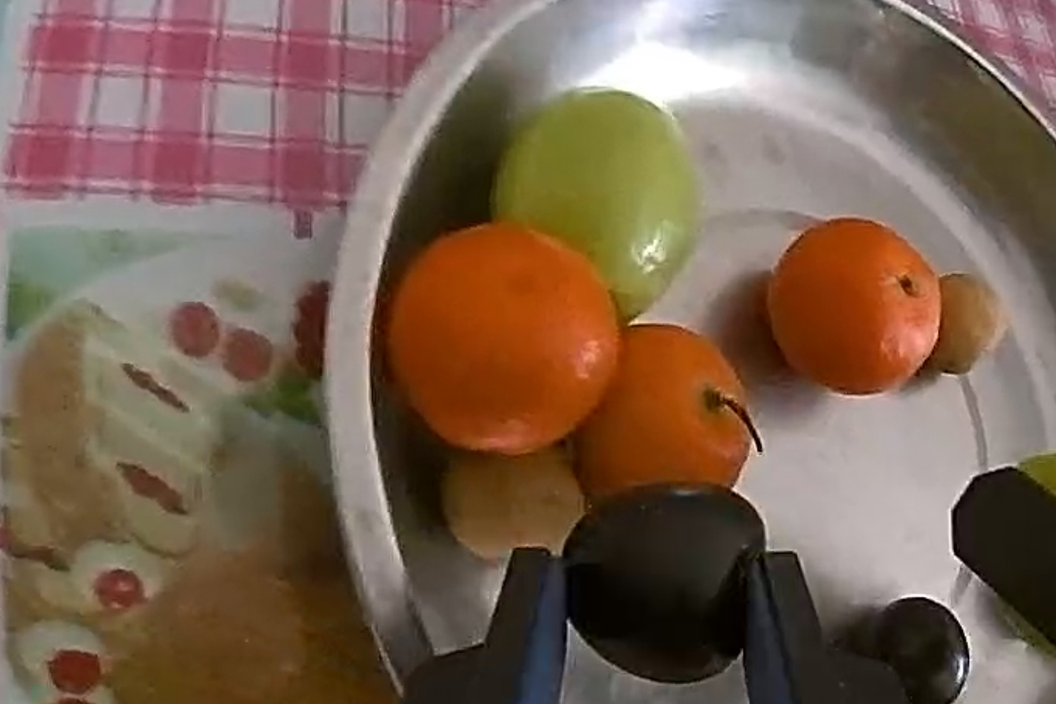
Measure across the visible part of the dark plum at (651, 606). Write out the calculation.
Physical span: about 2.5 cm
Opposite edges: (637, 675), (676, 489)
Apparent span = sqrt((676 - 637)^2 + (675 - 489)^2) = 190 px
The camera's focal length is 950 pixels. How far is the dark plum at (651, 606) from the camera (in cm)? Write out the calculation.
Distance = focal length * physical span / apparent span = 950 * 2.5 / 190 = 12.5 cm
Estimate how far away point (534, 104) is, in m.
0.189
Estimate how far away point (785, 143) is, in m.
0.239
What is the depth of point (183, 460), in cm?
15.1
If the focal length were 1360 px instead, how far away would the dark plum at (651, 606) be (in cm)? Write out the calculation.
Distance = focal length * physical span / apparent span = 1360 * 2.5 / 190 = 17.9 cm
